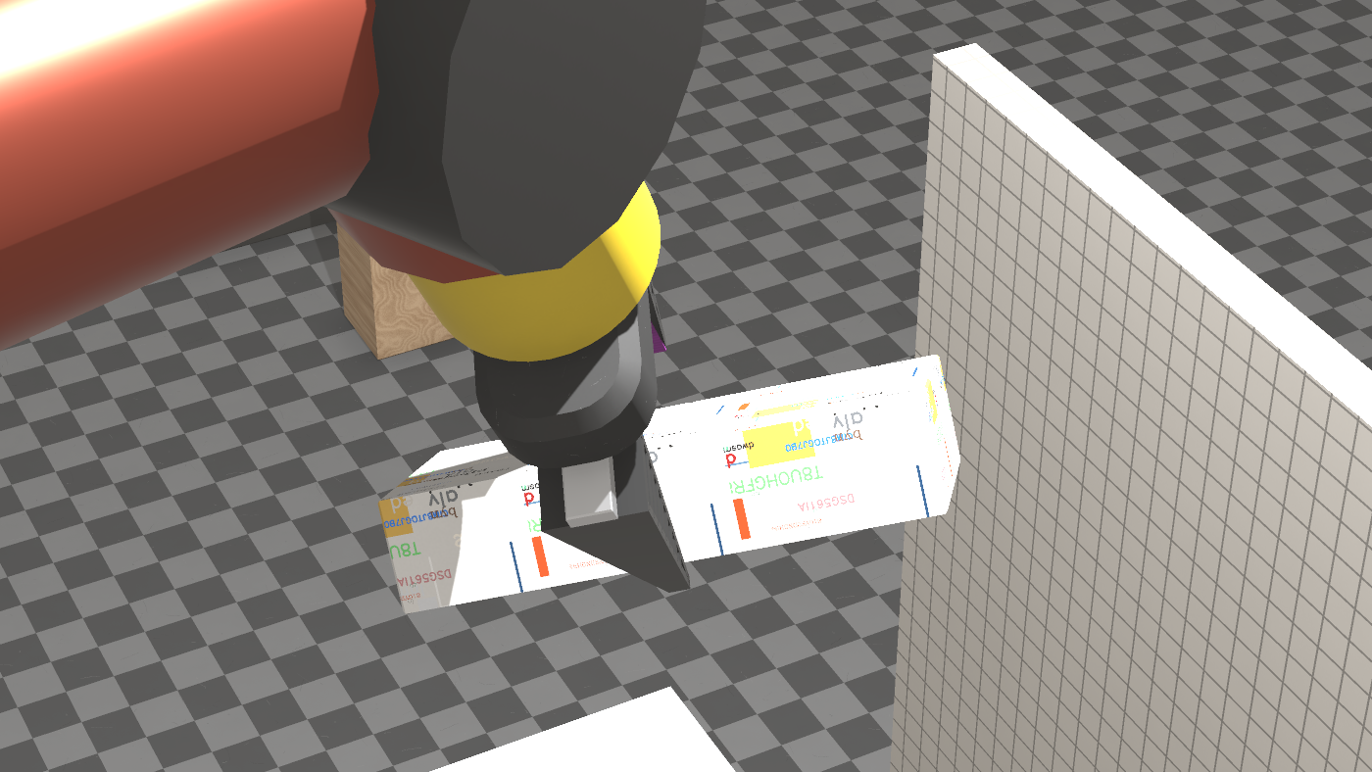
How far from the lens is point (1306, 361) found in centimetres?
98.2

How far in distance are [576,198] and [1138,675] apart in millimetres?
559

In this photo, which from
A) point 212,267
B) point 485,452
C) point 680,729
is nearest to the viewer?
point 485,452

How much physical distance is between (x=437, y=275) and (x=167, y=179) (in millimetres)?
151

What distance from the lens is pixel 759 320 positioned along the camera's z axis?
9.091ft

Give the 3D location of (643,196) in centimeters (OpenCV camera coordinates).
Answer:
(-1.1, -4.9, 74.0)

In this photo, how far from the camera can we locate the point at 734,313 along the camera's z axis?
278.0 centimetres

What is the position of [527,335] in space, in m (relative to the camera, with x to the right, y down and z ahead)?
(-0.041, -0.013, 0.735)

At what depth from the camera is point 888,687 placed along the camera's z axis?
235.2cm

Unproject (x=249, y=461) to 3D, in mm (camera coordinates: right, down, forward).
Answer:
(-396, 69, 2592)

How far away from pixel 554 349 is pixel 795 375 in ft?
6.435

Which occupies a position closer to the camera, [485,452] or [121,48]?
[121,48]

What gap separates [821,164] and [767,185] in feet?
0.234

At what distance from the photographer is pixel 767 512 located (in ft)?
2.783

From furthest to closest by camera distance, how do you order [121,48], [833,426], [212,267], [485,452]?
[212,267] → [485,452] → [833,426] → [121,48]

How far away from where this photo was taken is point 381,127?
0.598m

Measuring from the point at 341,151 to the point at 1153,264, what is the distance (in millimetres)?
511

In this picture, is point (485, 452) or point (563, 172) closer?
point (563, 172)

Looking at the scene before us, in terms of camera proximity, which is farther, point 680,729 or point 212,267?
point 212,267

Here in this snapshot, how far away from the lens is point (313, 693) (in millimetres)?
2345

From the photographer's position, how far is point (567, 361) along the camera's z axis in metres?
0.748

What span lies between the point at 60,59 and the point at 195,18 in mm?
35

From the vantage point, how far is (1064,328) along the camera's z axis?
1.116 metres
